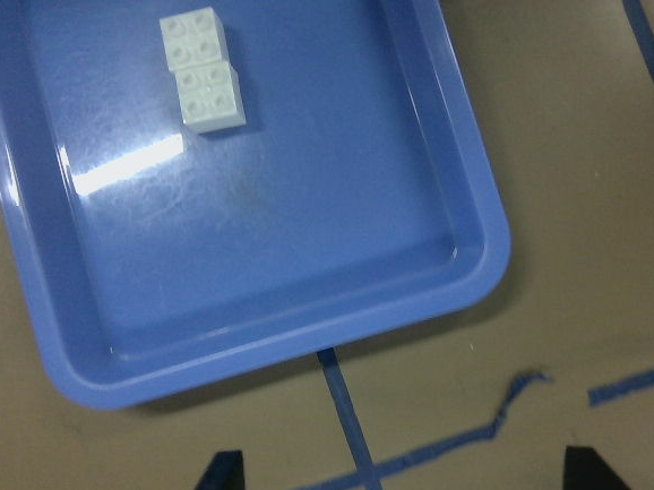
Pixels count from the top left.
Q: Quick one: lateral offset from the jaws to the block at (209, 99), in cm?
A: Roughly 9.9 cm to the left for the block at (209, 99).
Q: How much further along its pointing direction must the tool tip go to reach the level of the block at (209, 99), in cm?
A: 15.6 cm from the fingertips.
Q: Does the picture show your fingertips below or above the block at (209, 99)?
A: In the picture, the fingertips are below the block at (209, 99).
